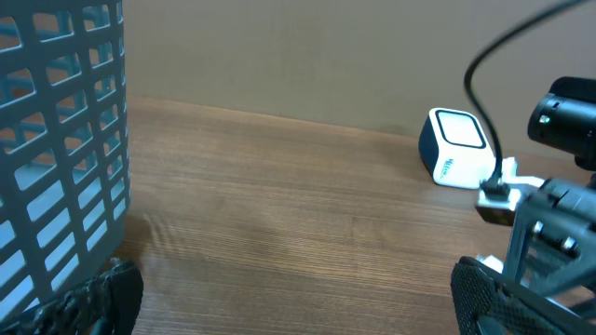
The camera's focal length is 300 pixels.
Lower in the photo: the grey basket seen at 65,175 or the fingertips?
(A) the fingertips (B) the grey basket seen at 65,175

A

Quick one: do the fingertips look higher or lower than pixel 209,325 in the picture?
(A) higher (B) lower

A

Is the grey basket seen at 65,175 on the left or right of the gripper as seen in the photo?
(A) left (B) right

A

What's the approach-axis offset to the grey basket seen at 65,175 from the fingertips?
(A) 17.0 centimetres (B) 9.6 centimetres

B

